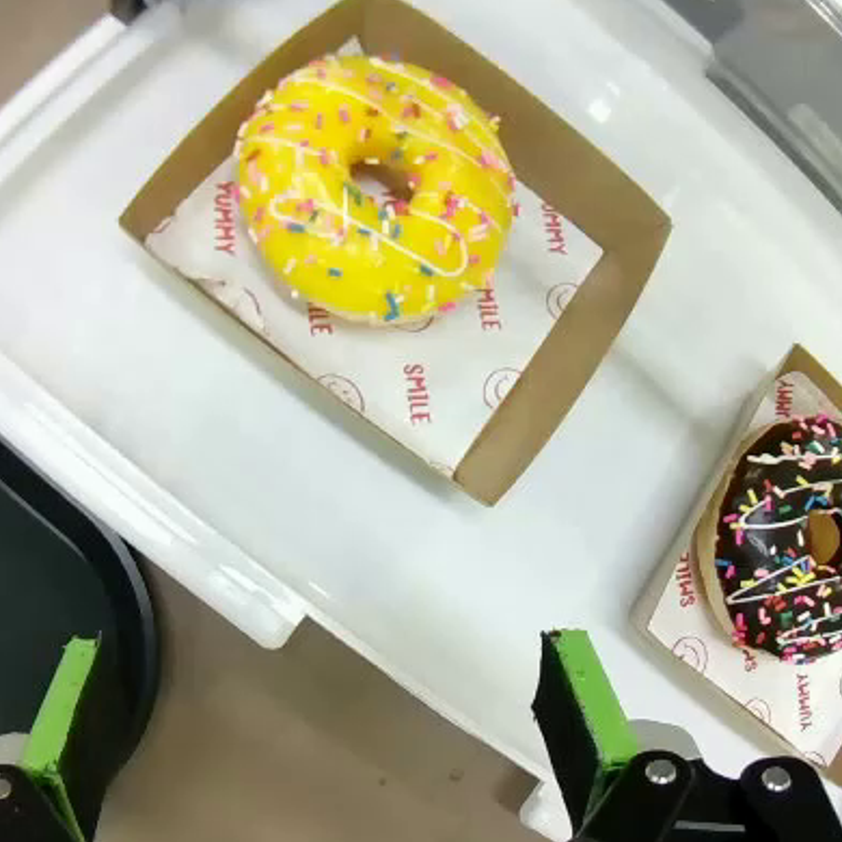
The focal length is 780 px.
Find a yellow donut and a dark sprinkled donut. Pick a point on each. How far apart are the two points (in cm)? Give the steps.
Yellow donut: pixel (374, 260), depth ~ 23.2 cm
Dark sprinkled donut: pixel (797, 566), depth ~ 24.5 cm
Gap across the image ~ 18.0 cm
Depth gap = 24.5 - 23.2 = 1.3 cm
Total distance = sqrt(gap across the image**2 + depth gap**2) = sqrt(18.0**2 + 1.3**2) = 18.0 cm
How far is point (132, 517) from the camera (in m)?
0.218
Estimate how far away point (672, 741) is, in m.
0.102
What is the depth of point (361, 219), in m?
0.231
